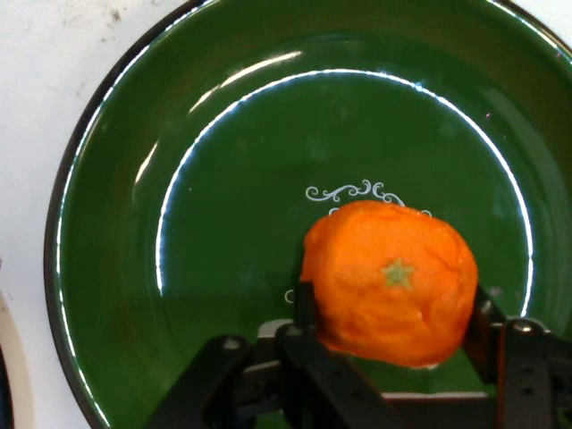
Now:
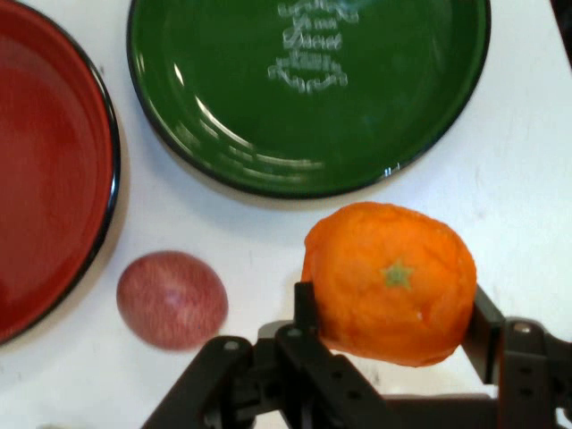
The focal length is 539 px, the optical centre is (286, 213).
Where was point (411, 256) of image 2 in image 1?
moved
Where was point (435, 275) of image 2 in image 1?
moved
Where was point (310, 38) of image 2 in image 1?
hidden
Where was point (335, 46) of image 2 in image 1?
hidden
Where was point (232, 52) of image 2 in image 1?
[228, 258]
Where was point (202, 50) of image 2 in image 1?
[177, 251]
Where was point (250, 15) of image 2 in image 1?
[261, 199]
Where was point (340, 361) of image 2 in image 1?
on the gripper
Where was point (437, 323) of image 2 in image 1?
moved
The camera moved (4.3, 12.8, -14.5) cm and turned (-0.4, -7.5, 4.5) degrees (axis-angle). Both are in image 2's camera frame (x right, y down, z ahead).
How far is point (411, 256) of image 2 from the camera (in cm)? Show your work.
In image 1: it moved, so can't triangulate
Depth by eye ≈ 15.7 cm
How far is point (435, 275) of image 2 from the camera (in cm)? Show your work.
In image 1: it moved, so can't triangulate
Depth by eye ≈ 15.4 cm
